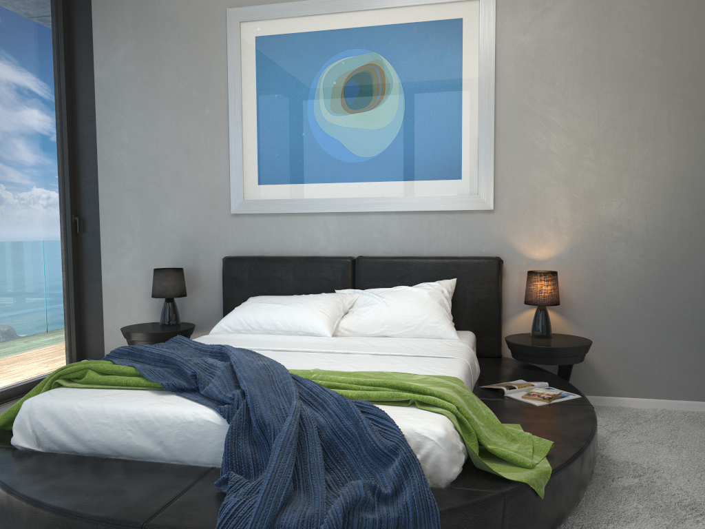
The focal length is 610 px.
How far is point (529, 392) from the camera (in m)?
3.023
